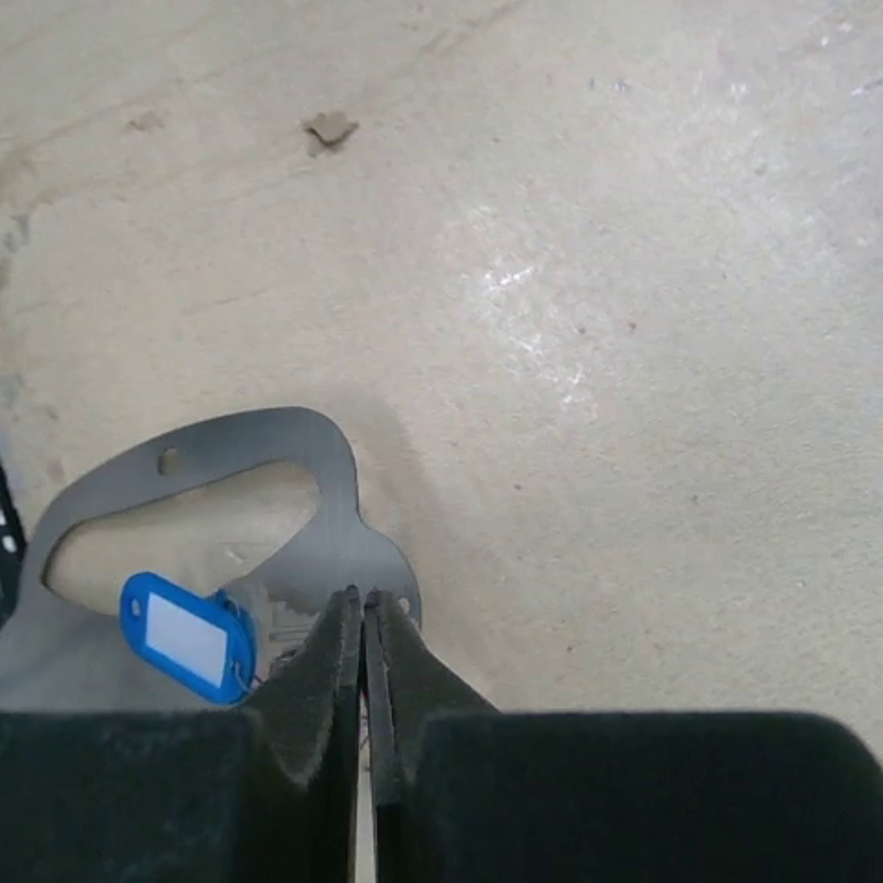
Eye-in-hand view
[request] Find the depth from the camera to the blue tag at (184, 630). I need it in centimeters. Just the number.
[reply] 19.1
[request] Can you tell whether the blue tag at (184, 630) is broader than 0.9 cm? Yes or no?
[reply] Yes.
